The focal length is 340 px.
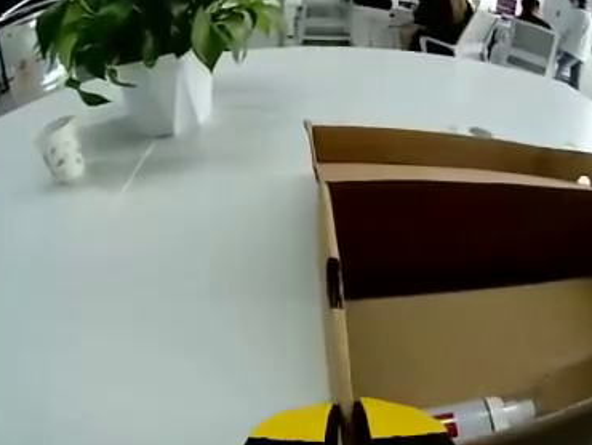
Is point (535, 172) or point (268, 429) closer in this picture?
point (268, 429)

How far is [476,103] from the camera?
22.41 inches

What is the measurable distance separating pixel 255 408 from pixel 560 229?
0.889ft

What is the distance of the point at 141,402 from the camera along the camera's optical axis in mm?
188

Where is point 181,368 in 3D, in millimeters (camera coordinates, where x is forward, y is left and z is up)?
(208, 82, -98)

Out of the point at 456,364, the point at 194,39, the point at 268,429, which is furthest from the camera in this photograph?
the point at 194,39

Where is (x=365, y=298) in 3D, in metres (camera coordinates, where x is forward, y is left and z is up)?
(0.240, -0.051, -0.056)

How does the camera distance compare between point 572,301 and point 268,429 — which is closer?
point 268,429

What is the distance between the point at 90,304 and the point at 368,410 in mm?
264

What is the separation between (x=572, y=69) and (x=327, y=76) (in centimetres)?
330.7

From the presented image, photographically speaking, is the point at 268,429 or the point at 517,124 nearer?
the point at 268,429

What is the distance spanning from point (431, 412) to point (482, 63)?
1088 millimetres

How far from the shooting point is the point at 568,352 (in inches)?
7.02

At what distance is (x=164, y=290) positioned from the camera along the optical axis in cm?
26.3

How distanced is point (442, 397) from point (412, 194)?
13.1 centimetres

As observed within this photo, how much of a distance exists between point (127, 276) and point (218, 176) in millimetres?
159

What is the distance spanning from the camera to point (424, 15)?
2.188 metres

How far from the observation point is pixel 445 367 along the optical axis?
0.191 m

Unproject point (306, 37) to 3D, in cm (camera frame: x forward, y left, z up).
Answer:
(283.5, -3.7, 173.9)

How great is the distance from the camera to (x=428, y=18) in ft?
7.149

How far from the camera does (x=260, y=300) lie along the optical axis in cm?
25.0

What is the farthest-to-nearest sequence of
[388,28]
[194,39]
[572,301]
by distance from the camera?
[388,28] → [194,39] → [572,301]

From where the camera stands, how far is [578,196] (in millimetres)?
197
